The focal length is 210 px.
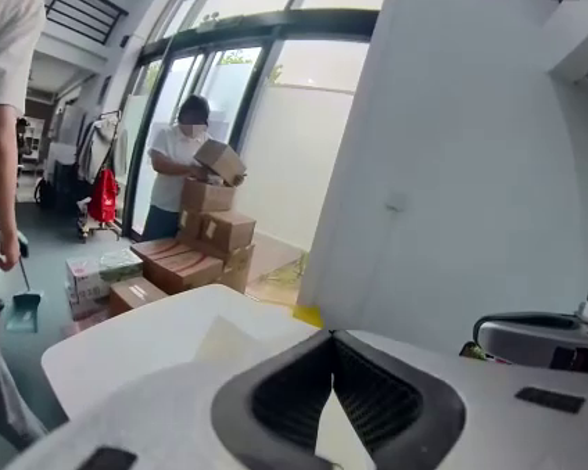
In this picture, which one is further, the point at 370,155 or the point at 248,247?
the point at 248,247

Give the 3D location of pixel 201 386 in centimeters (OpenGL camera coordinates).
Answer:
(-18.8, -29.2, -35.4)

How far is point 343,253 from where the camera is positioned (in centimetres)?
111.0

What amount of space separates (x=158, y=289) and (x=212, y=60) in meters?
2.29

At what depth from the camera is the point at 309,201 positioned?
150.7 cm

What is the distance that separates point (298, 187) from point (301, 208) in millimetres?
157

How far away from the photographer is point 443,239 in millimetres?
892

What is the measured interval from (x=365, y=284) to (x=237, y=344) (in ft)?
2.78

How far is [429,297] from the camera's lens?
938 mm

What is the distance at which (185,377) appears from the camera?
0.36m

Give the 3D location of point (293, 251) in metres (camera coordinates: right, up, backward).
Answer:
(-0.007, -0.128, -1.610)

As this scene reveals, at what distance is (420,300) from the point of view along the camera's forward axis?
95.8 centimetres

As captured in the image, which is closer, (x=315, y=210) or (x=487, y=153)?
(x=487, y=153)

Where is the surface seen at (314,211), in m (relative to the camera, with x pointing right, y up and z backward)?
(0.143, 0.171, -1.498)

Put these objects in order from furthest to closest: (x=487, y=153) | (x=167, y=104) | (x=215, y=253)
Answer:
(x=167, y=104), (x=215, y=253), (x=487, y=153)

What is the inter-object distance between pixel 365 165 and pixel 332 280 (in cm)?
66.0

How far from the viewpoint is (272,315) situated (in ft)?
2.16

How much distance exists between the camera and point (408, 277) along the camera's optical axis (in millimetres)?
979

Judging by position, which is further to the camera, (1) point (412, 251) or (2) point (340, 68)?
(2) point (340, 68)

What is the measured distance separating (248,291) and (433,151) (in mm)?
1703

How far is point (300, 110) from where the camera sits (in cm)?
148.4

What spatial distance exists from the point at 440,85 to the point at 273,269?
169.7 centimetres

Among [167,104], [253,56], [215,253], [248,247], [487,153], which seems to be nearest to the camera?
[487,153]
